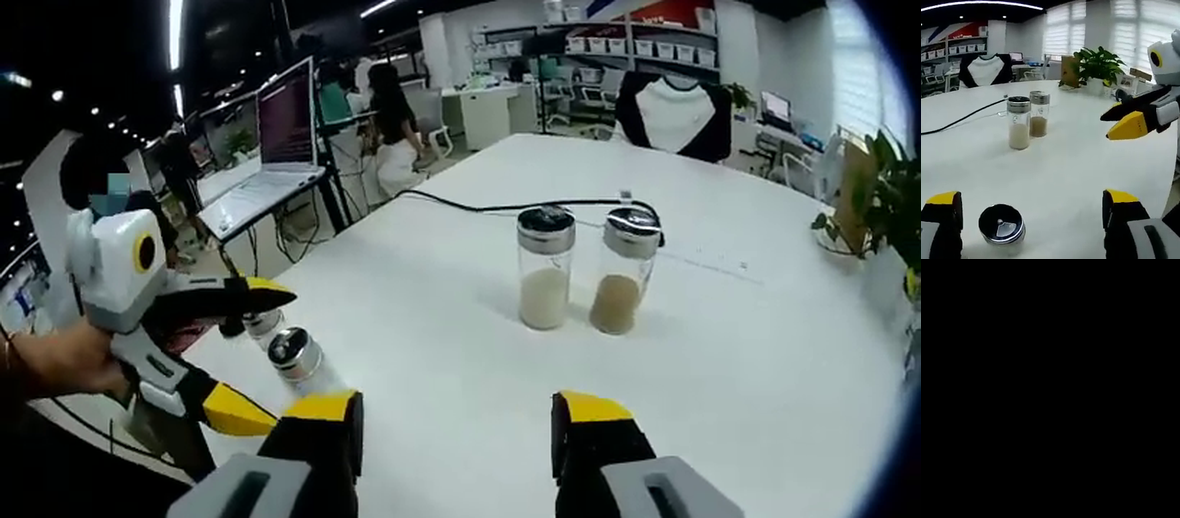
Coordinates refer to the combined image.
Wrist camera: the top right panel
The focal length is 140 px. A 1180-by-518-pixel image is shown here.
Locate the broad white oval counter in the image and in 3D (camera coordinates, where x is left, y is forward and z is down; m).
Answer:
[1068,173], at (-0.040, 0.287, 0.093)

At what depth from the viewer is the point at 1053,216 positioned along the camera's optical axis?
19.4cm

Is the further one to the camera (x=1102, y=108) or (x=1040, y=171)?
(x=1102, y=108)

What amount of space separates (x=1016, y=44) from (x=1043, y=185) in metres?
5.557

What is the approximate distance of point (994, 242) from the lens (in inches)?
3.30

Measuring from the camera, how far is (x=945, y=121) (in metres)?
0.415

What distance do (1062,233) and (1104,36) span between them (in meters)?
3.040

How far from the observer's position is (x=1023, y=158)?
313 mm

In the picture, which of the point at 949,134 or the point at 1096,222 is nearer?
the point at 1096,222

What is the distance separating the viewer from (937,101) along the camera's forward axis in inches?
23.63

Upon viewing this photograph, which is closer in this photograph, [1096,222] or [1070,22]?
[1096,222]

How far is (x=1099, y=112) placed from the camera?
0.642m

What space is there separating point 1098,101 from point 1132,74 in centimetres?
117.6

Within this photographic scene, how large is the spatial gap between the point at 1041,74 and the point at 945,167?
271.9 cm

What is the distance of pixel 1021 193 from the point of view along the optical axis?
22.7cm

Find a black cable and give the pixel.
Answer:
[943,128]

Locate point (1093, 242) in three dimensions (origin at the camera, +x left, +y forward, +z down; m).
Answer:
(-0.072, 0.154, 0.171)

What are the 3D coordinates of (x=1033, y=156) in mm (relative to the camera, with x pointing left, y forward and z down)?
(39, 325, 63)

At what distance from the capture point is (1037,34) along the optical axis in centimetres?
379.1
